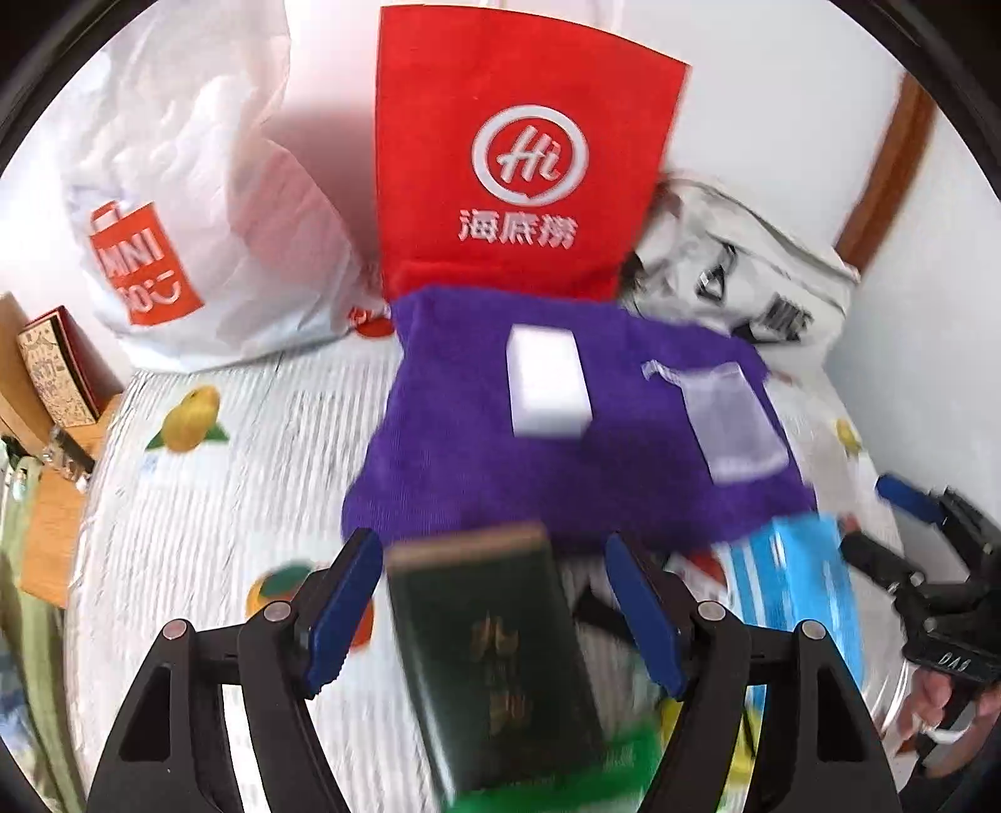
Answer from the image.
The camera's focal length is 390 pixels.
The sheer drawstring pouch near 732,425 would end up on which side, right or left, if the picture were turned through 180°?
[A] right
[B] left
B
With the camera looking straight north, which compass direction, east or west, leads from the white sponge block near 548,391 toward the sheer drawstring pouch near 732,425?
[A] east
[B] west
A
